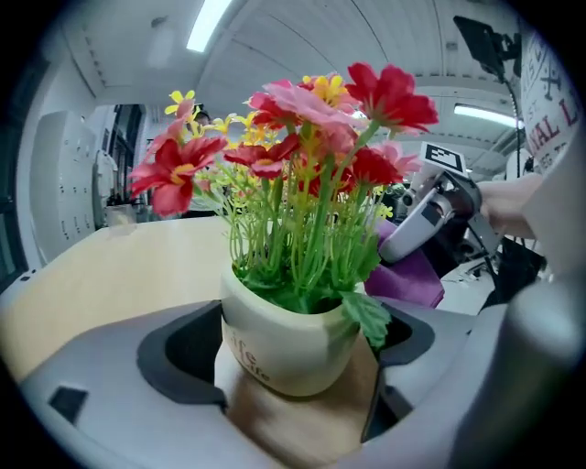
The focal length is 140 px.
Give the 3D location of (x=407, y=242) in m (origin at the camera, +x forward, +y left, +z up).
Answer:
(0.114, -0.114, -0.008)

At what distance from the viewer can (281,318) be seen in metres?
0.08

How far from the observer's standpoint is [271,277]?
4.25 inches

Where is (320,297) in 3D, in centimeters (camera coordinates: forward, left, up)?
(10.2, -2.1, -4.9)

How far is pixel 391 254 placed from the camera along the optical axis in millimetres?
123

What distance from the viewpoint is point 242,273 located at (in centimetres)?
11.2

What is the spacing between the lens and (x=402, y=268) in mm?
119

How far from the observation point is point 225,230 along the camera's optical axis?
52.3cm

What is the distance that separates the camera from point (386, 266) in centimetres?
12.9

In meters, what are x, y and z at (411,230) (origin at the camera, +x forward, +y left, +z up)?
(0.113, -0.118, 0.004)

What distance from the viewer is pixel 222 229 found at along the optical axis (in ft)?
1.71

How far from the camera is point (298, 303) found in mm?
100
